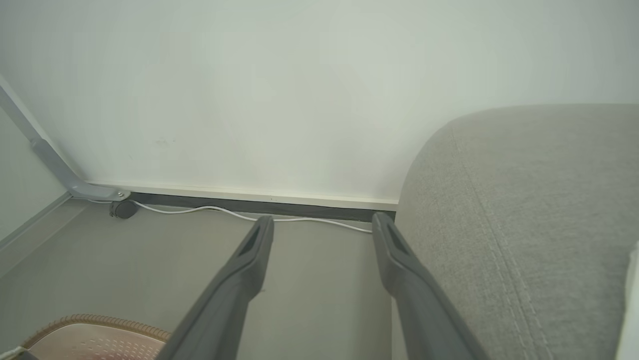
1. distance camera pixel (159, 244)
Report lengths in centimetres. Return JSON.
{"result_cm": 65.8}
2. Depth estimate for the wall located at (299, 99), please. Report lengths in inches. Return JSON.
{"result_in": 19.0}
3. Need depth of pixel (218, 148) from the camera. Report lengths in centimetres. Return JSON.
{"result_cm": 60.3}
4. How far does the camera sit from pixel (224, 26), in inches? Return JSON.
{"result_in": 16.5}
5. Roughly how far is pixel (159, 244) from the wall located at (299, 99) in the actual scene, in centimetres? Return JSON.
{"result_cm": 53.2}
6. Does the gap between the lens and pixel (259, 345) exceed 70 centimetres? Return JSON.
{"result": false}
